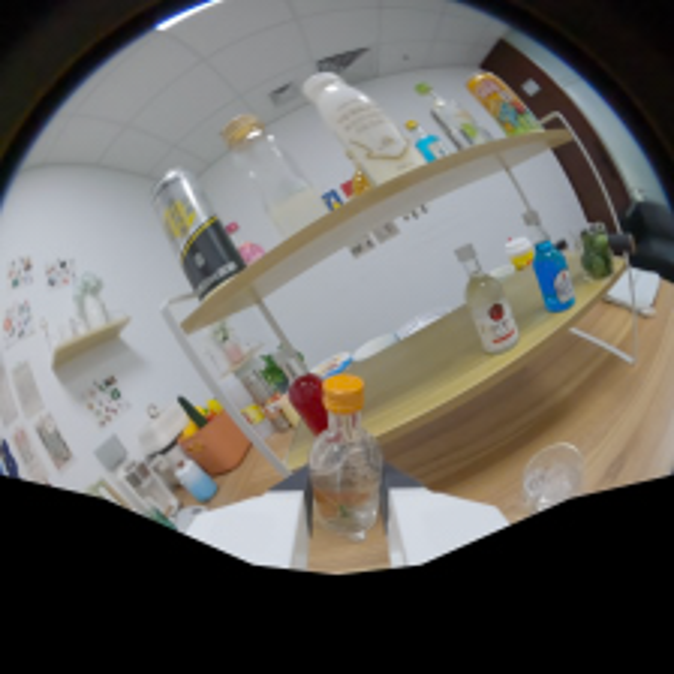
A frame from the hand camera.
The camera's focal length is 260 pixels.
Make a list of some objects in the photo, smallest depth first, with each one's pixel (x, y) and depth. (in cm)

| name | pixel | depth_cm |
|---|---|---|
| blue bottle | [552, 272] | 17.4 |
| glass bottle with cork | [293, 206] | 18.3 |
| clear bottle with white label | [488, 305] | 19.0 |
| black and yellow can | [203, 245] | 19.2 |
| red bottle | [305, 389] | 22.8 |
| blue bottle | [431, 148] | 24.2 |
| blue bottle | [188, 473] | 51.9 |
| orange basket | [218, 446] | 61.7 |

